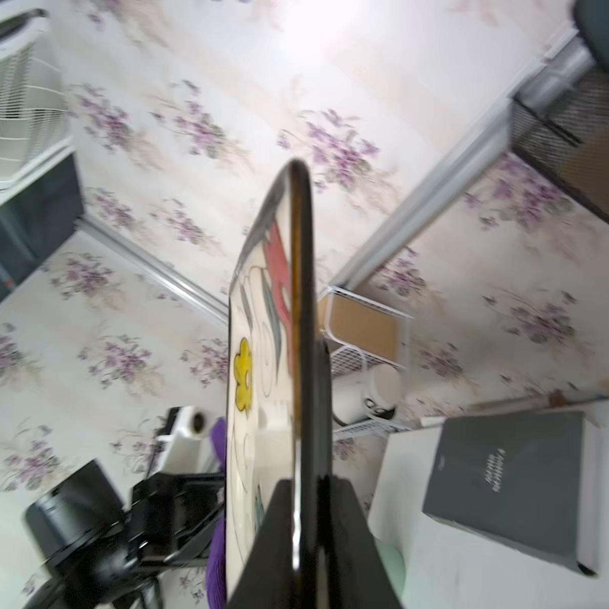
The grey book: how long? 266 mm
